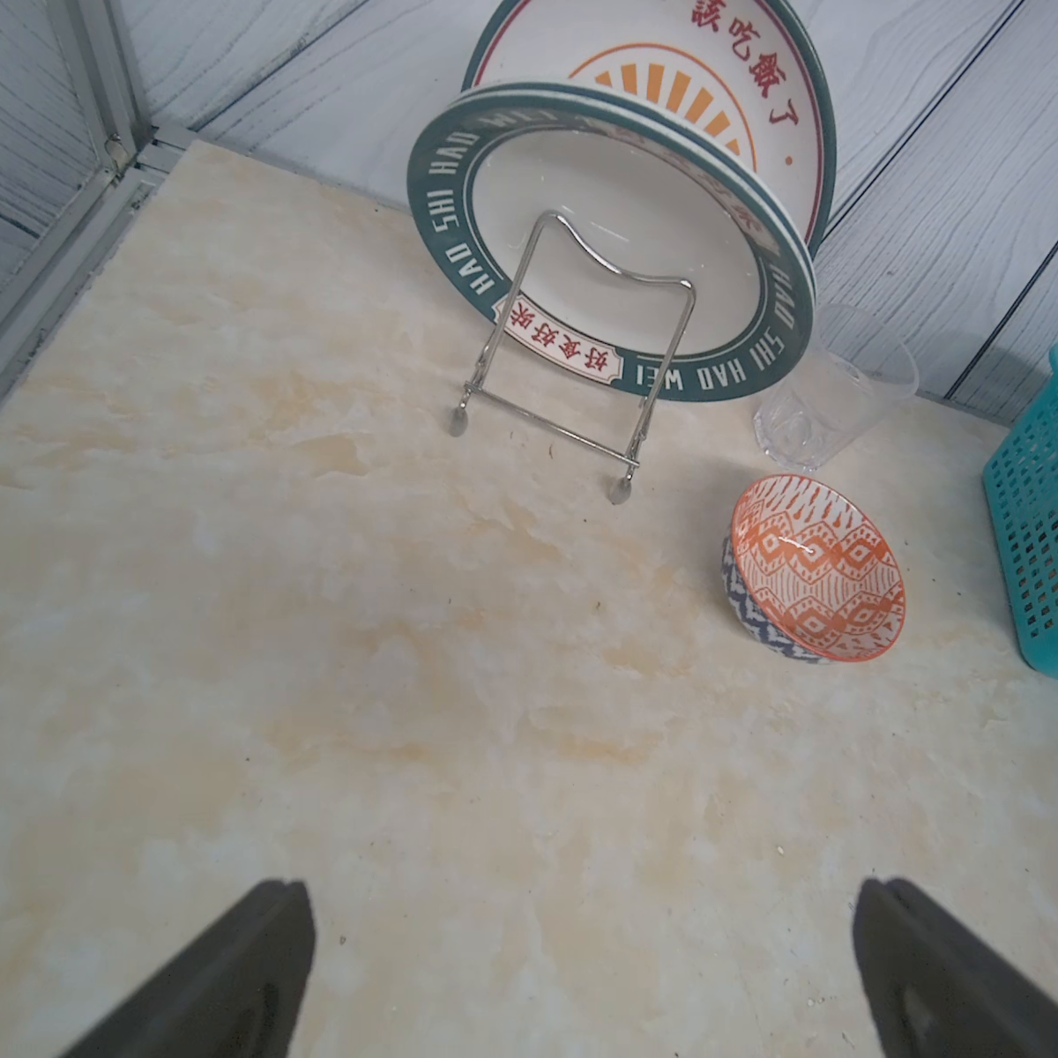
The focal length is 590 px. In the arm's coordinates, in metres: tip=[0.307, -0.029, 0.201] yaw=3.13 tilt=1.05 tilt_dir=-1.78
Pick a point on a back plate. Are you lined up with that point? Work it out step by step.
Back plate: pixel (671, 47)
Where the gripper would land if it went straight down: (421, 926)
Gap right in the picture ≈ 0.052 m
Gap up in the picture ≈ 0.328 m
Picture right, in the arm's axes = (cos(yaw), sin(yaw)) = (cos(3.13), sin(3.13)) = (-1.000, 0.012)
Picture up, in the arm's axes = (-sin(yaw), cos(yaw)) = (-0.012, -1.000)
Move = gap right * picture right + gap up * picture up = 0.052 * (-1.000, 0.012) + 0.328 * (-0.012, -1.000) = (-0.056, -0.327) m
Target = tip + move = (0.307, -0.029) + (-0.056, -0.327) = (0.251, -0.356) m
Length of the move = sqrt((-0.056)^2 + (-0.327)^2) = 0.332 m
Lined up (within 0.02 m)? 0.332 >= 0.02, so no
